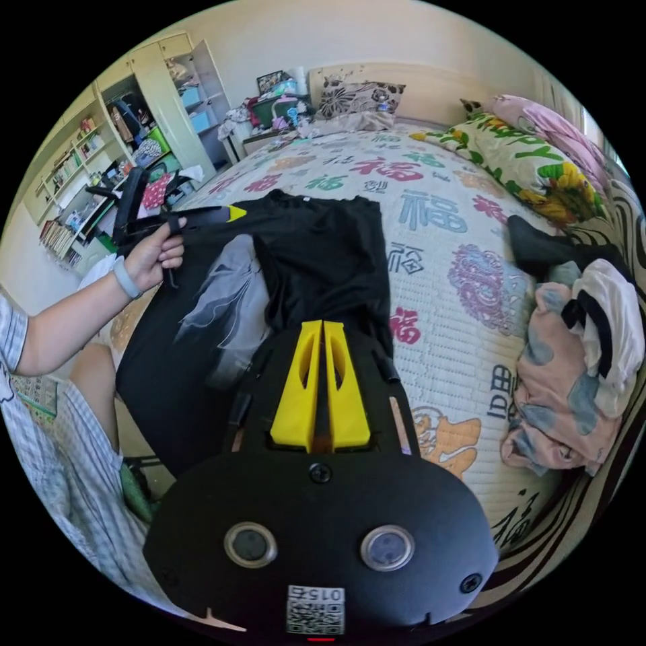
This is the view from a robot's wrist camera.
the spot at (437, 236) camera range: 24.9 cm
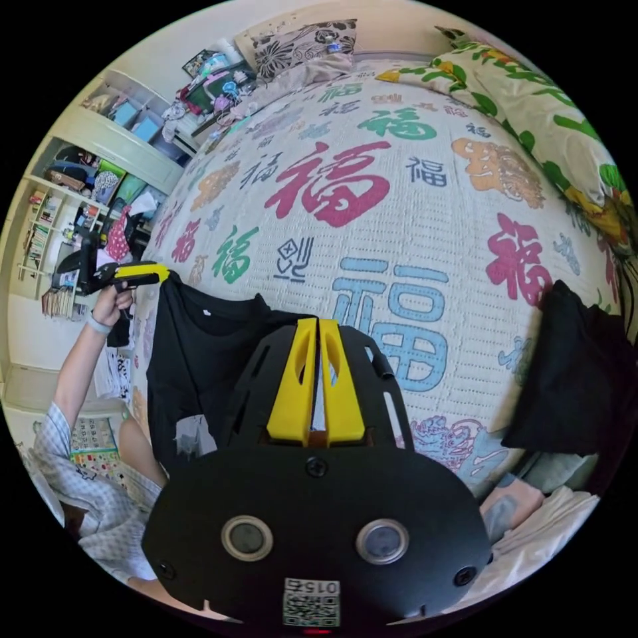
the spot at (419, 266) camera range: 17.0 cm
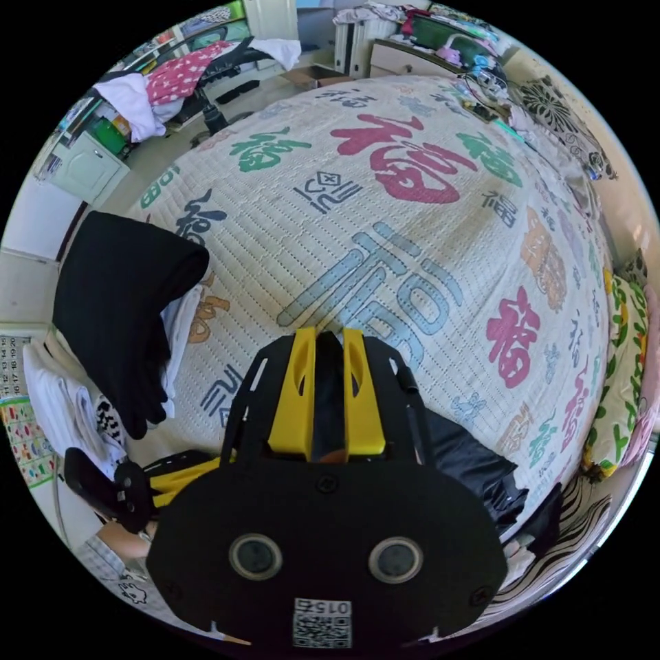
the spot at (168, 331) camera range: 13.9 cm
